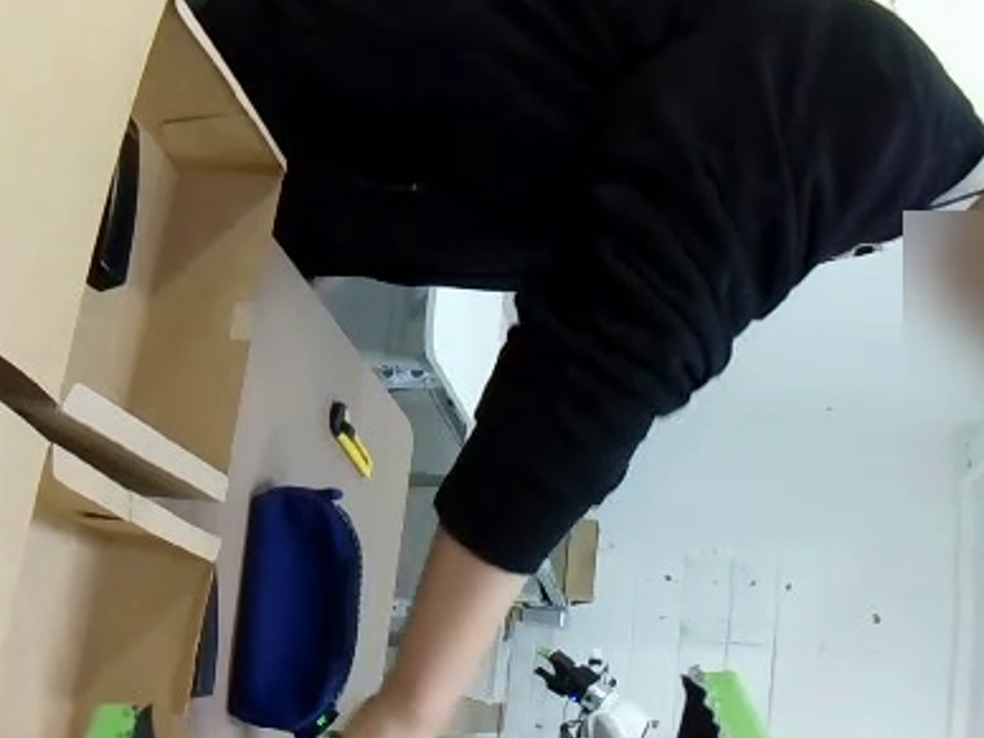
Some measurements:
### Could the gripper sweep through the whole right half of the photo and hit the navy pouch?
no

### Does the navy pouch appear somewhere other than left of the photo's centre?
no

